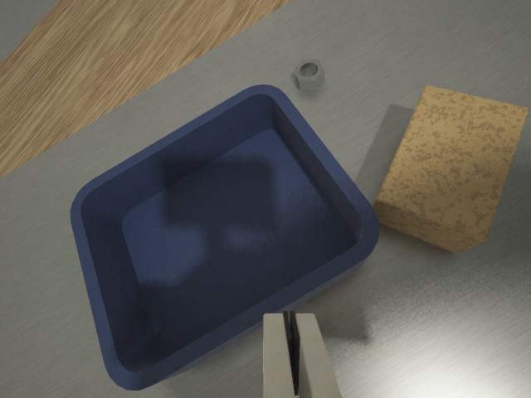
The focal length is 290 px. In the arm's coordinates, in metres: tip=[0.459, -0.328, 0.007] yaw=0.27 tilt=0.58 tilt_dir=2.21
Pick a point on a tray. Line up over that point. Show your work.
Tray: at (215, 235)
Where the gripper would land: (303, 326)
Offset right in the image ≈ -0.053 m
Offset up in the image ≈ 0.052 m
Image right, in the arm's axes = (cos(yaw), sin(yaw)) = (cos(0.27), sin(0.27)) = (0.964, 0.267)
Image up, in the arm's axes = (-sin(yaw), cos(yaw)) = (-0.267, 0.964)
Move = offset right × image right + offset up × image up = -0.053 × (0.964, 0.267) + 0.052 × (-0.267, 0.964) = (-0.065, 0.036) m
New position = tip + move = (0.459, -0.328) + (-0.065, 0.036) = (0.394, -0.292) m
Distance to move = √((-0.065)² + 0.036²) = 0.074 m
Lined up before moving (within 0.02 m)? 0.074 ≥ 0.02, so no
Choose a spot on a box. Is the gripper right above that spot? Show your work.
Box: at (450, 168)
Where the gripper would land: (303, 326)
Offset right in the image ≈ 0.076 m
Offset up in the image ≈ 0.071 m
Image right, in the arm's axes = (cos(yaw), sin(yaw)) = (cos(0.27), sin(0.27)) = (0.964, 0.267)
Image up, in the arm's axes = (-sin(yaw), cos(yaw)) = (-0.267, 0.964)
Move = offset right × image right + offset up × image up = 0.076 × (0.964, 0.267) + 0.071 × (-0.267, 0.964) = (0.054, 0.089) m
New position = tip + move = (0.459, -0.328) + (0.054, 0.089) = (0.513, -0.239) m
Distance to move = √(0.054² + 0.089²) = 0.104 m
Lined up (within 0.02 m)? 0.104 ≥ 0.02, so no
